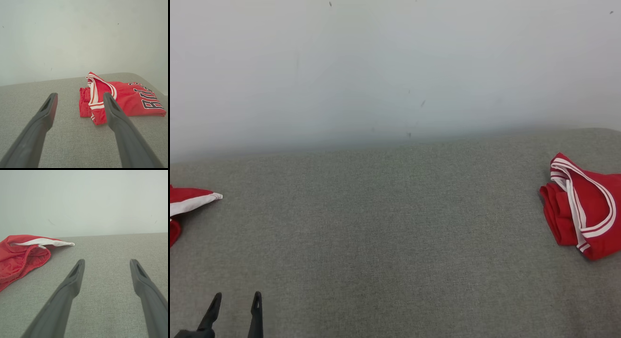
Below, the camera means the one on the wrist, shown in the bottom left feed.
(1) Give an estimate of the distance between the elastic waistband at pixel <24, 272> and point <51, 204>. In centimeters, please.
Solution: 38.9 cm.
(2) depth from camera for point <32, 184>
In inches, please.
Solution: 21.2 in.
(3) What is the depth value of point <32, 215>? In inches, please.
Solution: 24.3 in.
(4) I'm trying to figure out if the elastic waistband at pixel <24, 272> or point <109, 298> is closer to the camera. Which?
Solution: Point <109, 298>.
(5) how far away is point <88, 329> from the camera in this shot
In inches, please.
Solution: 7.5 in.
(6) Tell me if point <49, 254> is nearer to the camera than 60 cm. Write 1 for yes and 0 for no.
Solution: 1
